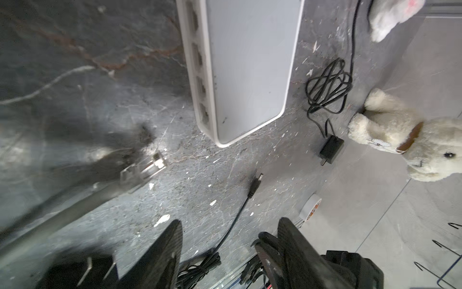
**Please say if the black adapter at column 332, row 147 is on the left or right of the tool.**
Right.

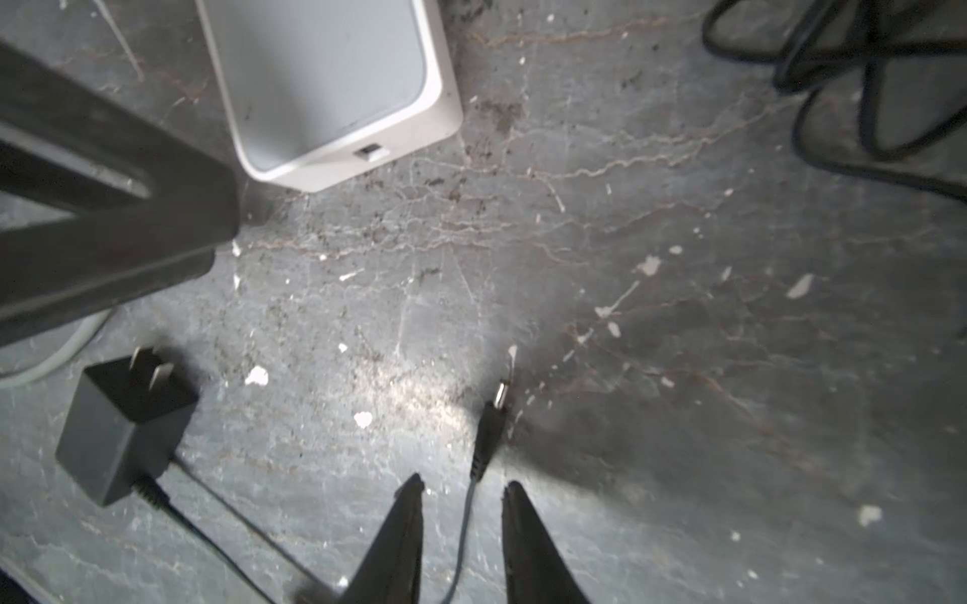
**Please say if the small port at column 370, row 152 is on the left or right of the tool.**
Left.

